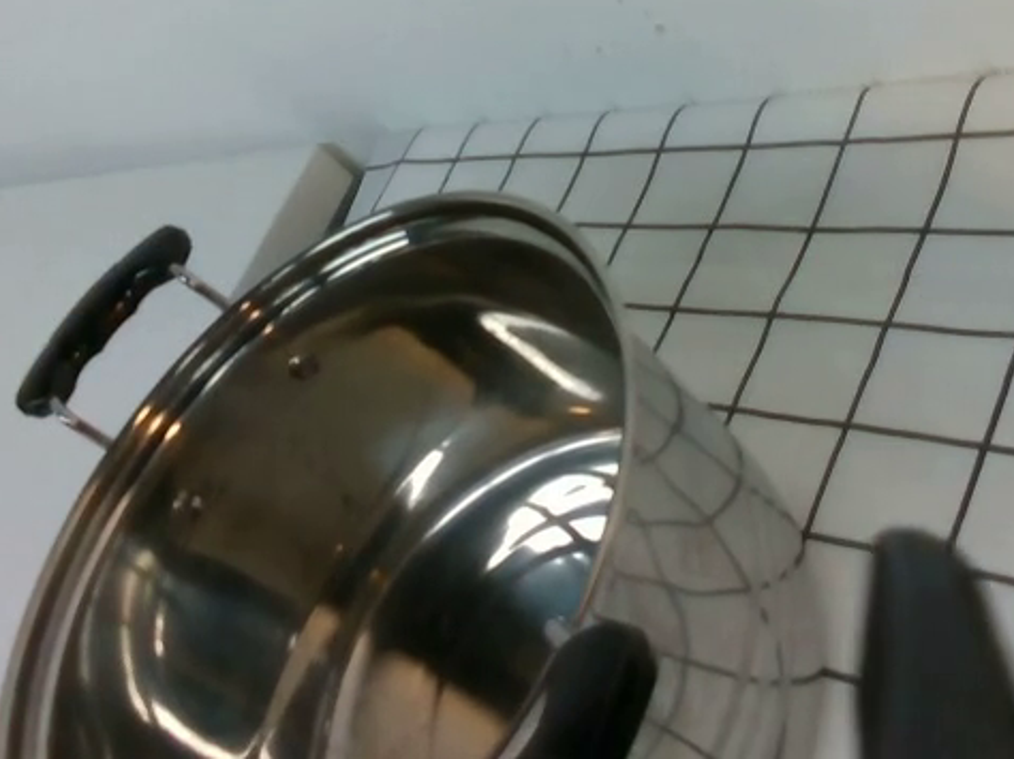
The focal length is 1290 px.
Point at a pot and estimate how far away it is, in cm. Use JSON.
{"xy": [420, 514], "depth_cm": 49.7}
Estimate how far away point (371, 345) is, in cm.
47.0
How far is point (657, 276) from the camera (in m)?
0.542
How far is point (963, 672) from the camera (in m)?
0.090
